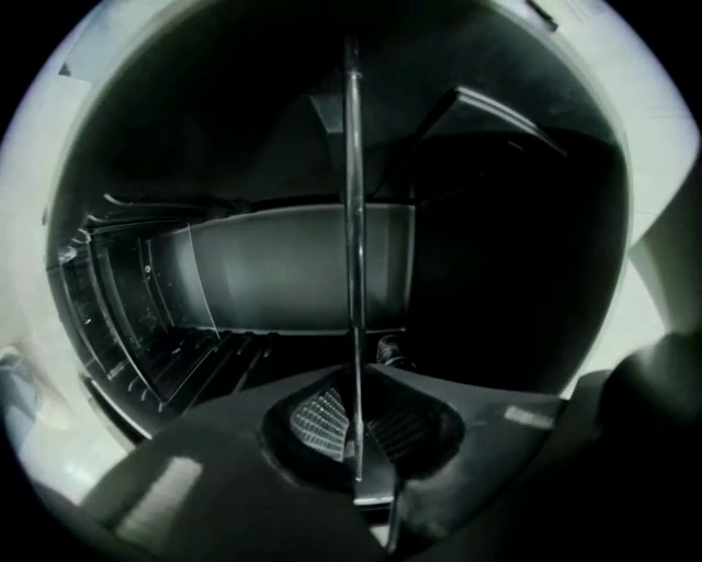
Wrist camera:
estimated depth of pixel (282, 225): 278 millimetres
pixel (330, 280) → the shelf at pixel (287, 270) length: 85 millimetres
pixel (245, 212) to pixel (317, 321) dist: 257 millimetres
